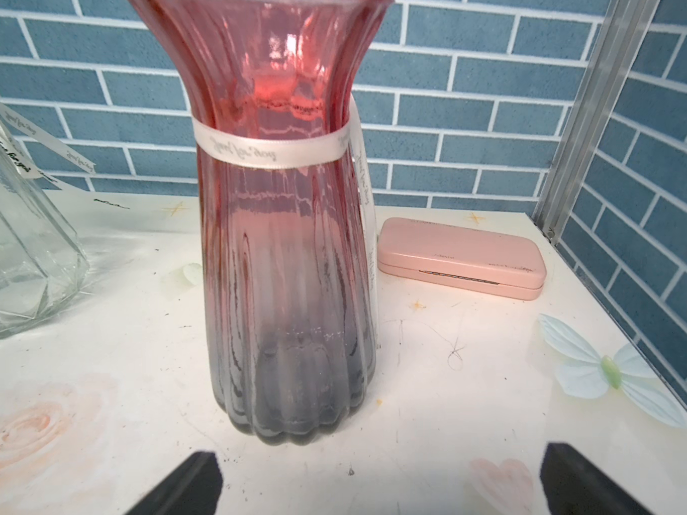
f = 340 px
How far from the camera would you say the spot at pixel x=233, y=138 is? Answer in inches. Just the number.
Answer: 5
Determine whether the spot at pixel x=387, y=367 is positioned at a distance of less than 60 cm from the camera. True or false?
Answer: true
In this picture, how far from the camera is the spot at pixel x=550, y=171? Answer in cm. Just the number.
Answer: 46
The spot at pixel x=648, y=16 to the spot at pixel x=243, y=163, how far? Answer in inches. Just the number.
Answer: 18
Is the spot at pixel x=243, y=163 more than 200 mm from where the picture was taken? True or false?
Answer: false
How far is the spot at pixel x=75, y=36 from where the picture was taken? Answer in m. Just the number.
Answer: 0.41
